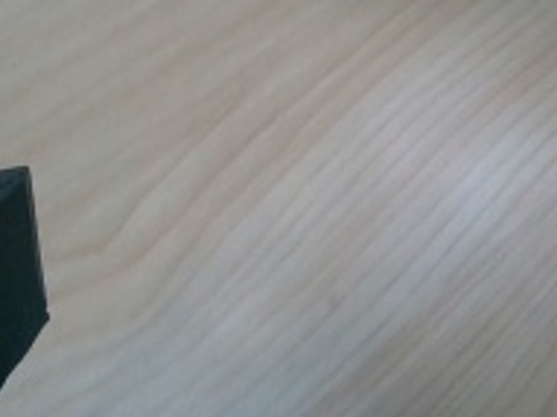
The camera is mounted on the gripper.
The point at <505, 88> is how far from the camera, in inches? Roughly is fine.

Looks like 7 inches.

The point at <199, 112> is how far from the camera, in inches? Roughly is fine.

Looks like 8 inches.

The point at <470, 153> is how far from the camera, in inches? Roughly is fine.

Looks like 7 inches.

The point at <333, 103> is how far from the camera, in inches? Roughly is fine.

Looks like 8 inches.

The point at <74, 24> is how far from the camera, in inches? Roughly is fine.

Looks like 9 inches.

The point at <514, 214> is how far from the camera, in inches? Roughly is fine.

Looks like 6 inches.

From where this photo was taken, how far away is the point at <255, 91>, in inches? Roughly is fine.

About 8 inches.

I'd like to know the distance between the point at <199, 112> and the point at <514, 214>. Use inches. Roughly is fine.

Roughly 4 inches.

